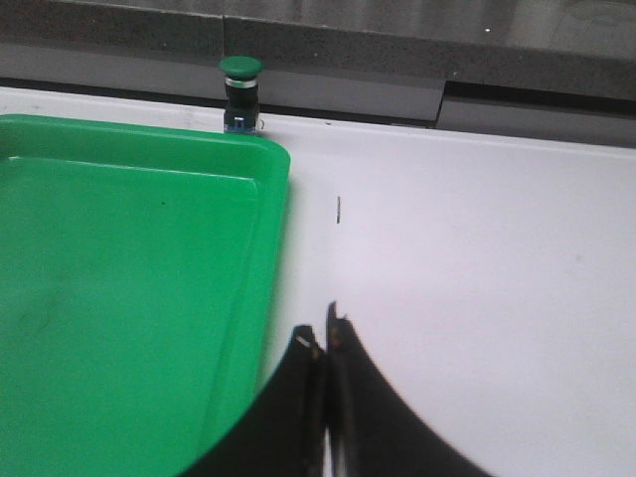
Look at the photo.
* **the surface at column 590, row 89 depth from viewpoint:** 48.8cm
* **extra depth of the surface at column 570, row 213 over the surface at column 338, row 301:** 10.5cm
* **spatial distance the surface at column 570, row 213 to the surface at column 274, row 395:** 40.9cm
